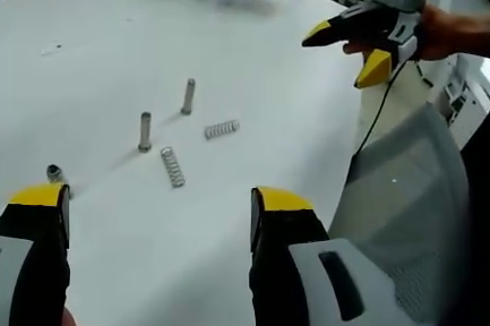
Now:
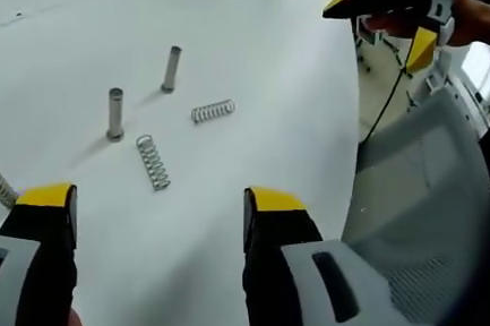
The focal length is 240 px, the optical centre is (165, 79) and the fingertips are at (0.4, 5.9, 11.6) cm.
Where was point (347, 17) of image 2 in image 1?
[327, 44]
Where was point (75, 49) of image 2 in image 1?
[108, 78]
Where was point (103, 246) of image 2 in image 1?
[128, 245]
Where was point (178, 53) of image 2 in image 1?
[193, 84]
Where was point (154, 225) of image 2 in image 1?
[174, 225]
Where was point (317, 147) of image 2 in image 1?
[310, 159]
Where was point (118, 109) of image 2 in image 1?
[147, 128]
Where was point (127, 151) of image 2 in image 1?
[153, 159]
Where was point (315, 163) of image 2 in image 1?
[307, 172]
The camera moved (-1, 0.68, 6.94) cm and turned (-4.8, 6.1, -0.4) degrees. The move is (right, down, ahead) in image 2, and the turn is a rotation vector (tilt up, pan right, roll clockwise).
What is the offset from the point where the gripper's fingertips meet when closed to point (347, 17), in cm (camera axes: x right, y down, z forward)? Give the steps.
Same point in image 1: (327, 44)
Lens distortion: too large to triangulate
Depth ~ 19.1 cm
Right of the camera ~ 19.1 cm
Down from the camera ~ -6.5 cm
From the fingertips = (right, down, depth) - fingertips = (19.1, -6.5, 19.1) - (0.4, 5.9, 11.6) = (18.7, -12.4, 7.5) cm
Would closing now pinch that exact spot? no
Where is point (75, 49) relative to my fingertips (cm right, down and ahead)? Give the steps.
Same point in image 1: (108, 78)
Lens distortion: small
With the camera's turn undone = (108, 78) rotated by (4.8, -6.1, 0.4) degrees = (80, 57)
Parallax in y = 57 - 49 = 8 px, too small to triangulate
Depth ~ 32.3 cm
Right of the camera ~ -12.8 cm
Down from the camera ~ -4.3 cm
From the fingertips = (right, down, depth) - fingertips = (-12.8, -4.3, 32.3) - (0.4, 5.9, 11.6) = (-13.2, -10.2, 20.7) cm
Would closing now pinch that exact spot? no
